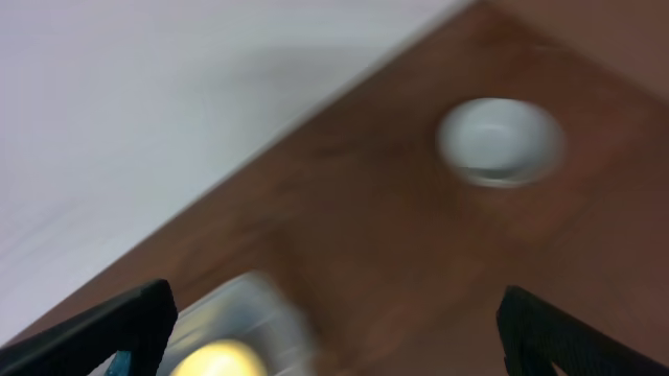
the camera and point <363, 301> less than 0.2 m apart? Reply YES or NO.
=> NO
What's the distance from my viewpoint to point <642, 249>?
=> approximately 0.372 m
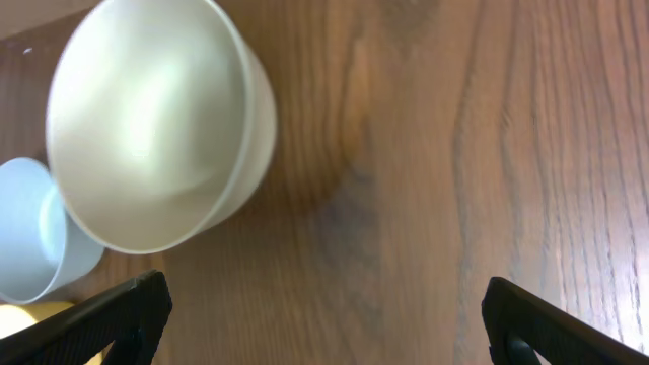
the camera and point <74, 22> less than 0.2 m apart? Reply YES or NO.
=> NO
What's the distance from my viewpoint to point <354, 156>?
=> approximately 0.218 m
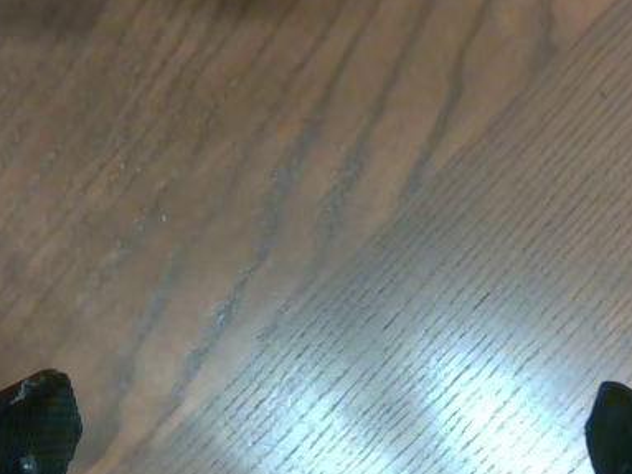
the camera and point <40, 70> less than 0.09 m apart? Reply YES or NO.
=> NO
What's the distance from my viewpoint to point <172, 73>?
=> approximately 0.189 m
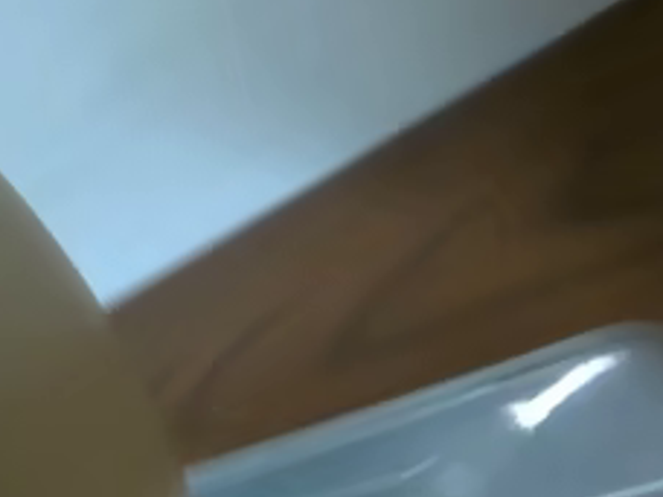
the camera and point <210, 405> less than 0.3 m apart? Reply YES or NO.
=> NO
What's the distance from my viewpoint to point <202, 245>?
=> approximately 0.568 m
